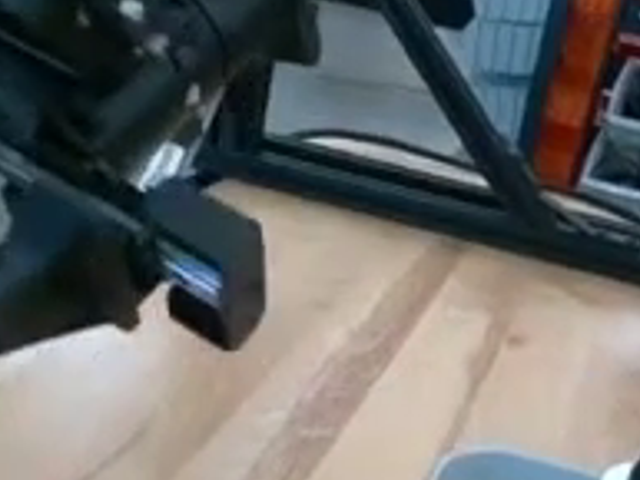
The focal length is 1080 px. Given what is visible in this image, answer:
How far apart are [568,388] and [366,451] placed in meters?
0.138

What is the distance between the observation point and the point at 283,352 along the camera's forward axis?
1.709 feet

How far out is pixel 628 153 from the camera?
93.86 inches

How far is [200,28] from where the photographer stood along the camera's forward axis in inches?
14.11

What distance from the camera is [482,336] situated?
578mm

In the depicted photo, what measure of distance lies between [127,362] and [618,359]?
0.267m

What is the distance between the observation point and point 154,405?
1.482ft

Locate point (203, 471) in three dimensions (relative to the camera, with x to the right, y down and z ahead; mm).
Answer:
(-44, 90, 409)

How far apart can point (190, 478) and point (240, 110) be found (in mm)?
399

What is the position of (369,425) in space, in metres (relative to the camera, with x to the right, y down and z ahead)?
(0.022, 0.082, 0.465)

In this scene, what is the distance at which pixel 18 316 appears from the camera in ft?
1.041

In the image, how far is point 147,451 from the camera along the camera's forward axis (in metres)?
0.416

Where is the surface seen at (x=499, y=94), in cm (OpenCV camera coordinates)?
(42.8, -34.1, 258.0)

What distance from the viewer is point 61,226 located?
31.0cm

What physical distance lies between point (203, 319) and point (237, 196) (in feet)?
1.367

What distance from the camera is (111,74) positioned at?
328 millimetres
